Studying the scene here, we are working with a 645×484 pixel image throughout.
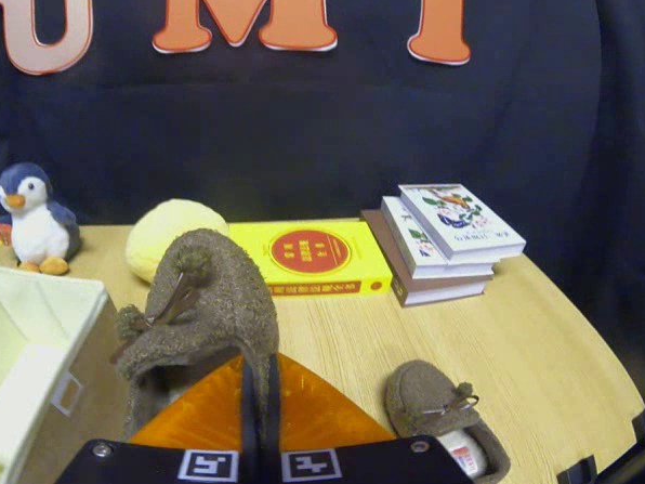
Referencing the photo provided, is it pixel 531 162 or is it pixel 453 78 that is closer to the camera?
pixel 453 78

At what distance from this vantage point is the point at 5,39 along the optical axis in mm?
413

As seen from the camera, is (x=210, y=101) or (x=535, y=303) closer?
(x=535, y=303)

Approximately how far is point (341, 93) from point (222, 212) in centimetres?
38.3

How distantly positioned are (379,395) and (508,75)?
0.778m

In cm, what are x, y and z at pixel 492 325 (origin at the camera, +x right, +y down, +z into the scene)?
(26.2, 14.7, 48.3)

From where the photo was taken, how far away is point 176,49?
0.519m

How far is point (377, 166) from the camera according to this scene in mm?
737

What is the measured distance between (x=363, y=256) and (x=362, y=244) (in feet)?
0.110

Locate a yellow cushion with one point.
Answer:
[171,232]

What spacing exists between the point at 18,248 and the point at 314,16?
712mm

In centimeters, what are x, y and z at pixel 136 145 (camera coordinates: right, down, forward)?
(-37.9, -22.6, 63.5)

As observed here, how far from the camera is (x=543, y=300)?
1.713 feet

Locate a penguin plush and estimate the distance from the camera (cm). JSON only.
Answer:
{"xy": [36, 219], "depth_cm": 44.1}

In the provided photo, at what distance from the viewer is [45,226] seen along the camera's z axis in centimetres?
45.4

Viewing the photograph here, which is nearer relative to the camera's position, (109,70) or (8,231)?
(8,231)

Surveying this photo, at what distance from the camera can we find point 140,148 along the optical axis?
64.0cm

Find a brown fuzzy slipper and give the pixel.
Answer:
[198, 316]

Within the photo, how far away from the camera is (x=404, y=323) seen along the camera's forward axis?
49.0 cm

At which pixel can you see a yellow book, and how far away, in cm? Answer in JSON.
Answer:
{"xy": [317, 257], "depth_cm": 55.0}

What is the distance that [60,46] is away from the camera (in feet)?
1.519
